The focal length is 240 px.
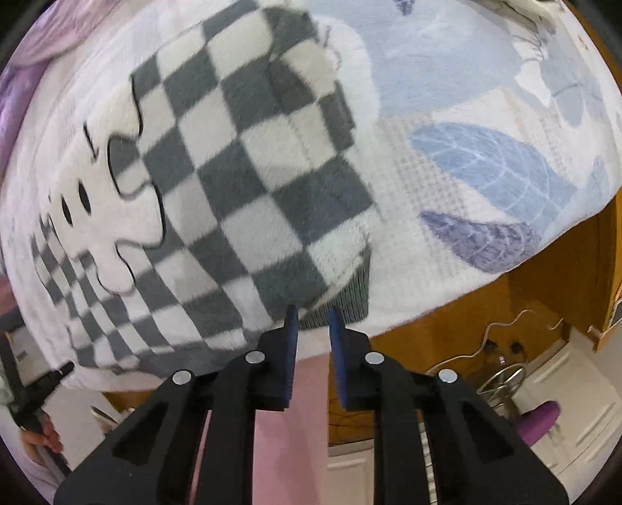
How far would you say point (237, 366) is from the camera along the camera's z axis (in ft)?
0.237

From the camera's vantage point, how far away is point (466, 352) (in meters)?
0.785

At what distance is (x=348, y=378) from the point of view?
0.237 feet

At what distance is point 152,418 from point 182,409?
0.038 ft

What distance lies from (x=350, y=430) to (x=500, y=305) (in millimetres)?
911

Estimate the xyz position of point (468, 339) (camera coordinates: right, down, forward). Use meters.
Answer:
(0.631, 0.345, 0.771)

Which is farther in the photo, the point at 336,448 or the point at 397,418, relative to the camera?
the point at 336,448

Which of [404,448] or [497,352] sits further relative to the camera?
[497,352]

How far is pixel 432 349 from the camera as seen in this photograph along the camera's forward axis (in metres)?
0.792

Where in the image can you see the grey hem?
(350,303)

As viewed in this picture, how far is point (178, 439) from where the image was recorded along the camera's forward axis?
4.2cm

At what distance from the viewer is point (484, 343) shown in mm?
763

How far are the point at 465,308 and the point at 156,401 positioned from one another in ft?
3.069

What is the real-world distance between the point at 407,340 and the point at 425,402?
0.841m

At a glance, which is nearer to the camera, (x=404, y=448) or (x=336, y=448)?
(x=404, y=448)

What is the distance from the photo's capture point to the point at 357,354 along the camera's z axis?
0.085 meters

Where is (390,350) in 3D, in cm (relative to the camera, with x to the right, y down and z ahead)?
(29.3, 35.7, 80.9)

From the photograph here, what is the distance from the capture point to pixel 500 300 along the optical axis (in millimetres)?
714
